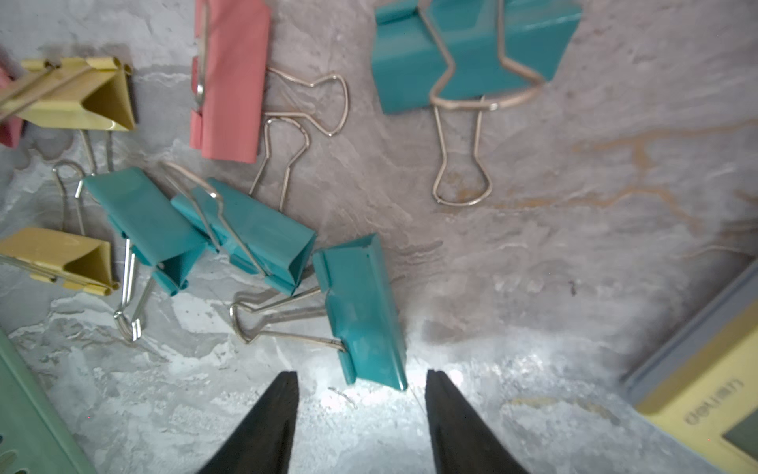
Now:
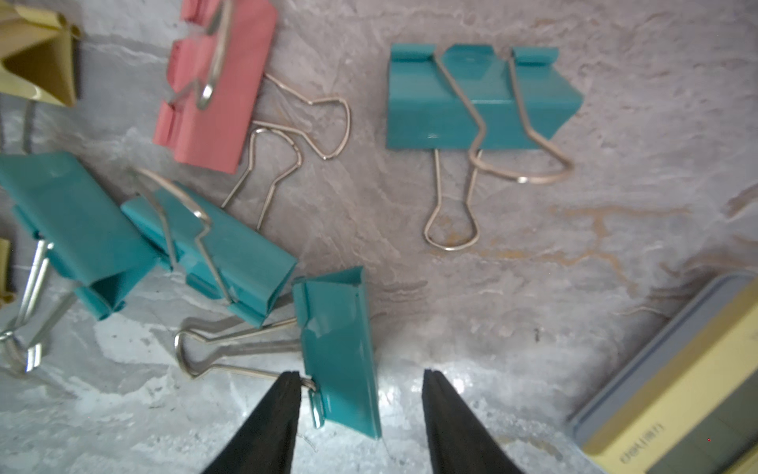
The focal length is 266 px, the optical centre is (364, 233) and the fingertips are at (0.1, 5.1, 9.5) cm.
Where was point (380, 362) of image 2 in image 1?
[405, 324]
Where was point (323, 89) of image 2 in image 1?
[320, 70]
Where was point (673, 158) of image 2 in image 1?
[739, 56]
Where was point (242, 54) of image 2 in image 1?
[244, 53]
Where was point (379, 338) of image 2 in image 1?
[401, 301]
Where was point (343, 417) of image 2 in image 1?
[372, 374]
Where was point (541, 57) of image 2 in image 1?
out of view
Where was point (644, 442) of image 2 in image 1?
[716, 400]
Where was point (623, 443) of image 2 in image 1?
[687, 402]
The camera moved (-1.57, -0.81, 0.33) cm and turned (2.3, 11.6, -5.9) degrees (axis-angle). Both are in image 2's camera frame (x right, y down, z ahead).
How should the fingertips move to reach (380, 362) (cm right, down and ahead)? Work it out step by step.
Match in image 1: (405, 324)
Lens distortion: small
Without the rotation = (405, 324) rotated by (-2.3, -11.6, 5.9) degrees = (341, 336)
Shift in x = 341 − 380 = -39 px
Pixels from centre = 341 − 364 = -23 px
Depth = (focal length × move right − pixels from centre × move ahead) / shift = (266 × (-1.57) − (-23) × 0.33) / (-39) = (-417.62 − (-7.59)) / (-39) = -410.03 / (-39) = 10.5 cm
Right of the camera ≈ 0.6 cm
Down from the camera ≈ 4.8 cm
From the fingertips = (right, down, depth) − fingertips = (0.6, 4.8, 10.5) − (0.1, 5.1, 9.5) = (0.5, -0.3, 1.0) cm
Would the fingertips close on that exact spot? maybe
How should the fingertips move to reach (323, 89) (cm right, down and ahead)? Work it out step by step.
Match in image 1: (320, 70)
Lens distortion: small
Without the rotation = (320, 70) rotated by (-2.3, -11.6, 5.9) degrees = (281, 70)
Shift in x = 281 − 323 = -42 px
Pixels from centre = 281 − 364 = -83 px
Depth = (focal length × move right − pixels from centre × move ahead) / shift = (266 × (-1.57) − (-83) × 0.33) / (-42) = (-417.62 − (-27.39)) / (-42) = -390.23 / (-42) = 9.3 cm
Right of the camera ≈ -1.4 cm
Down from the camera ≈ -4.7 cm
From the fingertips = (right, down, depth) − fingertips = (-1.4, -4.7, 9.3) − (0.1, 5.1, 9.5) = (-1.5, -9.8, -0.2) cm
Would the fingertips close on that exact spot? no
